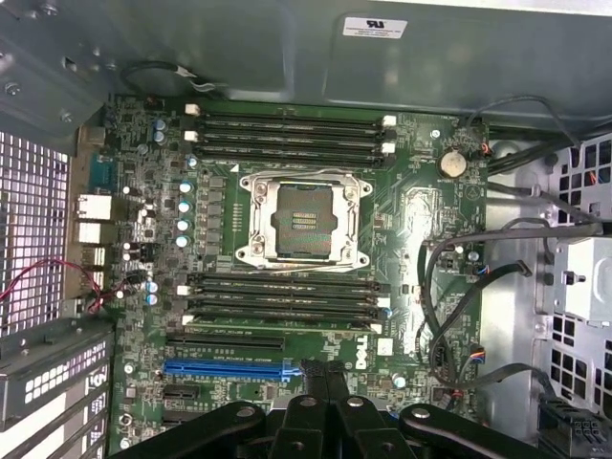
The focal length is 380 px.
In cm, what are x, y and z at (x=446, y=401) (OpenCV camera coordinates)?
(11.0, 13.1, 29.2)

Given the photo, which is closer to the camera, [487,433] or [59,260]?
[487,433]

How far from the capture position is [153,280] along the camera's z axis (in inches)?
11.53

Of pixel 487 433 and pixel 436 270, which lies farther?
pixel 436 270

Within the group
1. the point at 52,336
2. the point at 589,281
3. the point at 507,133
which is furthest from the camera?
the point at 507,133

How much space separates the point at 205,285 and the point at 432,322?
6.98 inches

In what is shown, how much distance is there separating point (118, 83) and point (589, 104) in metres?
0.331

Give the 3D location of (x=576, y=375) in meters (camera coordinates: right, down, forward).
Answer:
(0.203, 0.106, 0.279)

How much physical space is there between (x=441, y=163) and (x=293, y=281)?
14.8 centimetres

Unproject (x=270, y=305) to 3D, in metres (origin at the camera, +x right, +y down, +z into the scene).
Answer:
(-0.027, 0.055, 0.290)

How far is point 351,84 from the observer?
258mm

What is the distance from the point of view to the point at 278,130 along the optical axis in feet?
0.962

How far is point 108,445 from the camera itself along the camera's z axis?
0.291 m

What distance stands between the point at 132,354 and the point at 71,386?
57 millimetres

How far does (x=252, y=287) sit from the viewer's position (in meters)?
0.292

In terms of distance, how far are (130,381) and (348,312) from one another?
0.179 meters

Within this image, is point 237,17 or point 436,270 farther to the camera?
point 436,270

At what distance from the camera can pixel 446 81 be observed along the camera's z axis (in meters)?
0.242

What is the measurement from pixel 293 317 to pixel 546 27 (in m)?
0.234

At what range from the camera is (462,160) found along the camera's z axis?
0.293m

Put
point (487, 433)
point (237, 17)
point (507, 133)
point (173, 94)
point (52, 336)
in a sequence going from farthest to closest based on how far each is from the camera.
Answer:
point (507, 133) → point (173, 94) → point (52, 336) → point (237, 17) → point (487, 433)

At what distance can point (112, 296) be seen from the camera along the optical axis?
0.292m

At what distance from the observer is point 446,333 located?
295mm
